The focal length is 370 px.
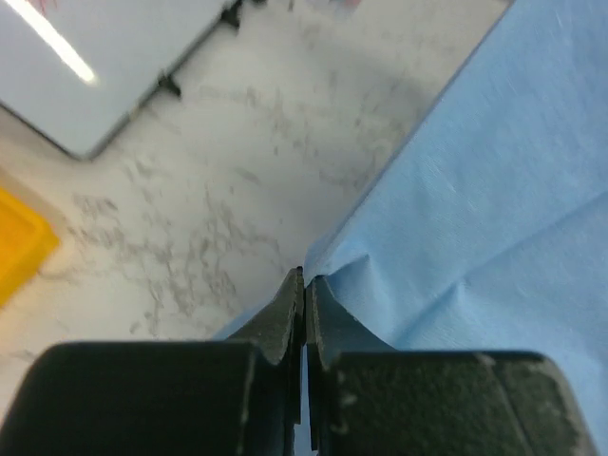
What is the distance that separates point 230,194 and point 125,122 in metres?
0.184

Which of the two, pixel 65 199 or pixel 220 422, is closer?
pixel 220 422

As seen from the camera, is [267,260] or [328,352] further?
[267,260]

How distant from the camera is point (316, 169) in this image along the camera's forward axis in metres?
0.524

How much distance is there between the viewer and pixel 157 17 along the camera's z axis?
0.499 m

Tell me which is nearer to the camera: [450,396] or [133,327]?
[450,396]

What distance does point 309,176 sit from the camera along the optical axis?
1.706 ft

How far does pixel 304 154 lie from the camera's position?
1.734 ft

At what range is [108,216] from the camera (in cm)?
48.5

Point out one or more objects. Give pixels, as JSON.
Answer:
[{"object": "cloth", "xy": [475, 209]}]

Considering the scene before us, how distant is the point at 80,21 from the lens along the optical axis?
45.0cm

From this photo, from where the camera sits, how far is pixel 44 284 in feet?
1.498

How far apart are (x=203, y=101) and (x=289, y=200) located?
0.196 meters

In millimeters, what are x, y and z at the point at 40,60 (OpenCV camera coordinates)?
(-317, -199, 434)

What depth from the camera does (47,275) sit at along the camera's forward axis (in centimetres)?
46.0

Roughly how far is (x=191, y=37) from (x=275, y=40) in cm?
12.5

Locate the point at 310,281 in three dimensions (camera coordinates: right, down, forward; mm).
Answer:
(0, 17, 123)

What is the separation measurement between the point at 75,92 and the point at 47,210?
15.5 centimetres
